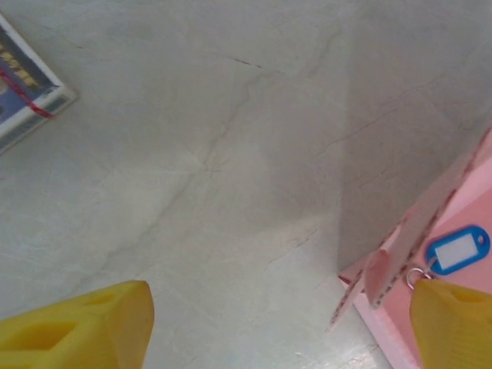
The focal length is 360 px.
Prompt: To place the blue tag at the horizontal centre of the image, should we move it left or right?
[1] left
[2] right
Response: [1]

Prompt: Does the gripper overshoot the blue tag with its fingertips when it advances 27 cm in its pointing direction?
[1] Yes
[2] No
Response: [1]

